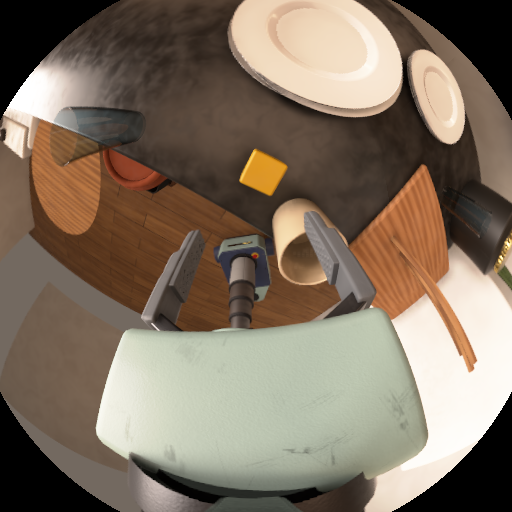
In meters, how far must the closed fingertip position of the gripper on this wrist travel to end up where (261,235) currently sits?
1.24

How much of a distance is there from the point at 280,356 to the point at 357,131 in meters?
0.33

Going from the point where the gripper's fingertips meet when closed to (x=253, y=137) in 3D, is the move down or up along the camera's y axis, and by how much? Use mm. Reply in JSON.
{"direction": "up", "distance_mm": 157}

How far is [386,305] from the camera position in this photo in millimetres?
479

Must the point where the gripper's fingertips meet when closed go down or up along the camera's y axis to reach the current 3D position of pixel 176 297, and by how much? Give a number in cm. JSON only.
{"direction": "down", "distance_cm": 4.5}

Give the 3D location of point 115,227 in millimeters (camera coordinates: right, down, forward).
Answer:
(-1327, -269, 1262)

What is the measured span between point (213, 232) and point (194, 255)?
1274 mm

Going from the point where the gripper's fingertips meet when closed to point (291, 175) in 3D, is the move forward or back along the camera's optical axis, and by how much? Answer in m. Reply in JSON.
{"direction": "forward", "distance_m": 0.126}

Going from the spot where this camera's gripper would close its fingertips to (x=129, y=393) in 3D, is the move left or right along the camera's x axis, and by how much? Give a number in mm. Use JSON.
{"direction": "left", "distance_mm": 31}

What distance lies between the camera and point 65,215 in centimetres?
27.5

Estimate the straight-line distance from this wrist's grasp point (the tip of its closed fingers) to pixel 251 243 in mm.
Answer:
1053

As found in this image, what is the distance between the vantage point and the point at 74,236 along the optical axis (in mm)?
1275

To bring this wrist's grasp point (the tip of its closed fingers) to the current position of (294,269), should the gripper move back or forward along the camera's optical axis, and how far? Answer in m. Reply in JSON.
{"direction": "forward", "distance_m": 0.139}

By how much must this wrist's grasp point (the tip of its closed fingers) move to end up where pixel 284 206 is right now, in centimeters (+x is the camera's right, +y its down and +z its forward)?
(5.0, -6.0, 14.2)

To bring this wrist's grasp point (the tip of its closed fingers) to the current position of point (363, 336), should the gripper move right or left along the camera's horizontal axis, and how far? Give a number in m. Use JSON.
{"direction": "right", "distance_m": 0.029}

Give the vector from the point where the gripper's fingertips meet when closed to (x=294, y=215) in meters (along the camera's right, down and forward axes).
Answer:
(0.056, -0.035, 0.101)

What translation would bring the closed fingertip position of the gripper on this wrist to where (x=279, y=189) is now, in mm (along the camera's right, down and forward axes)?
(42, -89, 141)

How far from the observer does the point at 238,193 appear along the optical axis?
0.28 m

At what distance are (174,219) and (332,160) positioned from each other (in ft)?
4.21

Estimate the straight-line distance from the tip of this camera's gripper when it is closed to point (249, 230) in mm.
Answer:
1219
